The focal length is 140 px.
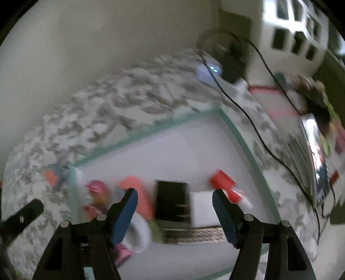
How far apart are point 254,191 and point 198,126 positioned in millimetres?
143

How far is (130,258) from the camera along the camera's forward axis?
0.460 feet

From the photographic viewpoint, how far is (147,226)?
0.147 meters

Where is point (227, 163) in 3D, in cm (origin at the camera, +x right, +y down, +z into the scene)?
(8.6, 3.5, 19.9)

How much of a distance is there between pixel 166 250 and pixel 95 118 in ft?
1.026

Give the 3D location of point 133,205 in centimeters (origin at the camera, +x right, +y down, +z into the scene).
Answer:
(-3.1, 5.1, 9.5)

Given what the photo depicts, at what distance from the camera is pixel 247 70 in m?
0.273

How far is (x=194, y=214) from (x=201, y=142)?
0.118 m

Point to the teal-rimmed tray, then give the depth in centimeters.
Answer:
(149, 132), 22.0 centimeters

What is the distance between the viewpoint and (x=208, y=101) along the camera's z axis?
0.274 m

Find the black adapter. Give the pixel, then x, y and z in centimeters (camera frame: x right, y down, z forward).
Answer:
(172, 200), at (0.0, 7.4, 15.5)

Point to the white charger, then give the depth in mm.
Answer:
(202, 208), 144 mm

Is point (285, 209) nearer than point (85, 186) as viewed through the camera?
Yes

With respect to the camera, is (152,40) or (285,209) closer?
(285,209)

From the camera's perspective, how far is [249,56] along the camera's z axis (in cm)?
23.2

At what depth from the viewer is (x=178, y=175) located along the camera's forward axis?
0.655 ft

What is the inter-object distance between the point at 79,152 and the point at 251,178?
340mm

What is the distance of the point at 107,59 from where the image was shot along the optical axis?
398 mm

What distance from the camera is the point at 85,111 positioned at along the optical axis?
12.65 inches

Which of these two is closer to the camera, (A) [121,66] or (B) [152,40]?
(B) [152,40]
